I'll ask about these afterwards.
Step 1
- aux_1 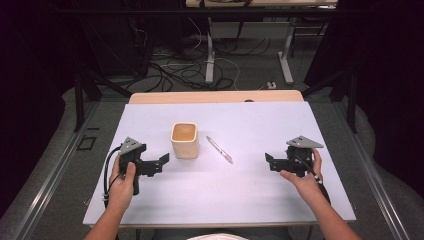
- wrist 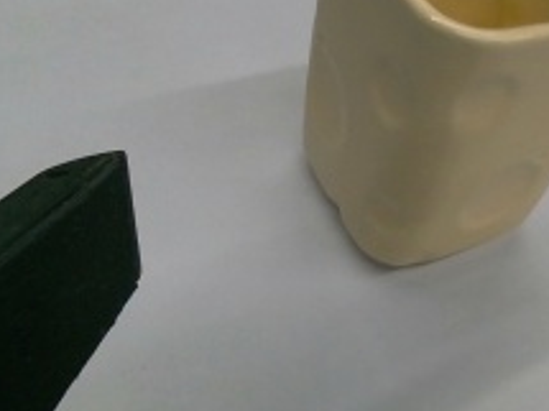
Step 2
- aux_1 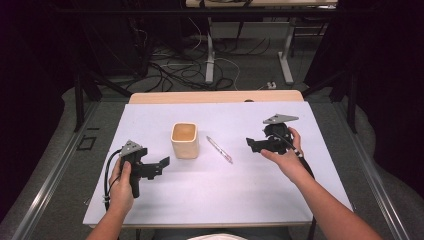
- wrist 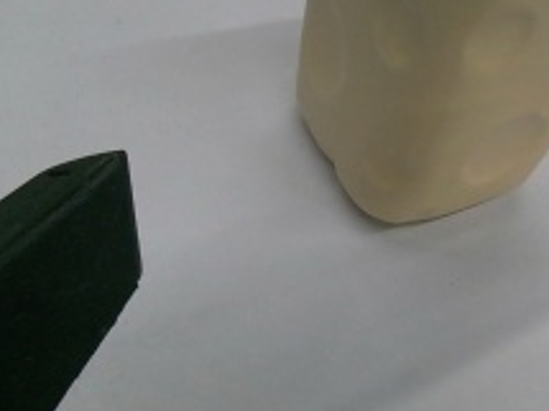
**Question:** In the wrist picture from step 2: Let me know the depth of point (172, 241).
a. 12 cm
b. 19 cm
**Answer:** b. 19 cm

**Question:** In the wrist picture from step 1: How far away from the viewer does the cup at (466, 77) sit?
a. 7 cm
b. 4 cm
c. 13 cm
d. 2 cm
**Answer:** c. 13 cm

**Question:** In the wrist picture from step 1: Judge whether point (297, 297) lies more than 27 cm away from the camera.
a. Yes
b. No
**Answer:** b. No

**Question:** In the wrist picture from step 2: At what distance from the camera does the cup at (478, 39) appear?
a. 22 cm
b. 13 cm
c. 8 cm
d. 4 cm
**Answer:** b. 13 cm

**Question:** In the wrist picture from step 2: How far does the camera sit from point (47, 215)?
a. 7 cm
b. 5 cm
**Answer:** a. 7 cm

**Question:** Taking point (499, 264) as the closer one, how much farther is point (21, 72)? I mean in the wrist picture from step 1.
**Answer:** 5 cm

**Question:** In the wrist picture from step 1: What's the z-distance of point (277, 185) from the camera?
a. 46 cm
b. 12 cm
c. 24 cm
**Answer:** c. 24 cm

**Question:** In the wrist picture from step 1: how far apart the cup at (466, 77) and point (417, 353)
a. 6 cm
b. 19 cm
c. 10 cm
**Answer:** c. 10 cm

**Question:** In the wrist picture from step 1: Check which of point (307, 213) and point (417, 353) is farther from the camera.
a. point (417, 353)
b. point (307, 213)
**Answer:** b. point (307, 213)

